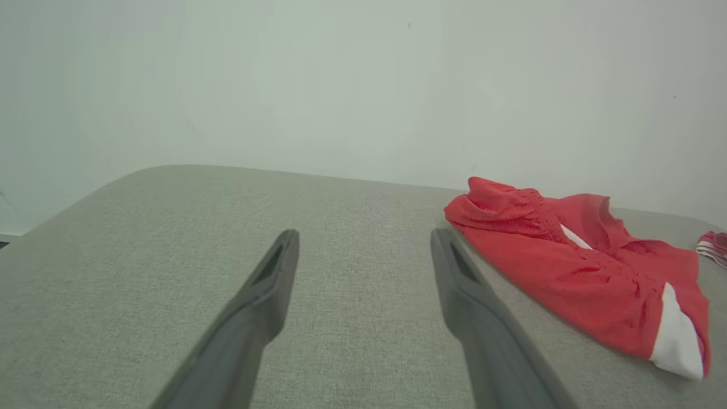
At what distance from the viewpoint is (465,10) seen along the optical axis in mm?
595

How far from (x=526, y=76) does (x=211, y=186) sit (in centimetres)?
59.0

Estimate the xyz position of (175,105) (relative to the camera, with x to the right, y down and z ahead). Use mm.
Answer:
(-364, -192, 640)

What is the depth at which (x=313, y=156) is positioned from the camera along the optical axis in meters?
0.685

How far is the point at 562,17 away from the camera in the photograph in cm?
60.0

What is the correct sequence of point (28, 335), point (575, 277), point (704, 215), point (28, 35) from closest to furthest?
point (28, 335), point (575, 277), point (28, 35), point (704, 215)

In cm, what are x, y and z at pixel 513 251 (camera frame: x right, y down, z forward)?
(14.1, 4.4, 30.7)

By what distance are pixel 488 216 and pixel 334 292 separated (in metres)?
0.171

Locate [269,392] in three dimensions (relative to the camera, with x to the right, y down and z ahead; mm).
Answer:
(-59, 118, 196)

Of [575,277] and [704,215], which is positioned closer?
[575,277]

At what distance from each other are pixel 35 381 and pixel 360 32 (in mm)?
622

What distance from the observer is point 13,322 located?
0.215 m

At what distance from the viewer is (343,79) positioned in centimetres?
63.1

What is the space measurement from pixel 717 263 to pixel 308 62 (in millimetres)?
684

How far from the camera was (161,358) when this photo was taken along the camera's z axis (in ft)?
0.677

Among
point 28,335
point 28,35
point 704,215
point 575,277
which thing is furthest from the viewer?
point 704,215

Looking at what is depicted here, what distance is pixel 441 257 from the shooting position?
0.095 m

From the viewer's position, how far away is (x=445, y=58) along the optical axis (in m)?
0.622

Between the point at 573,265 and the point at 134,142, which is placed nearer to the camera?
the point at 573,265

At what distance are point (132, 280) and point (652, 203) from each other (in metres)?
0.989

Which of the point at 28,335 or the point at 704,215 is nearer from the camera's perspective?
the point at 28,335

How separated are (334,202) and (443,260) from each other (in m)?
0.332

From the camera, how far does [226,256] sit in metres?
0.298
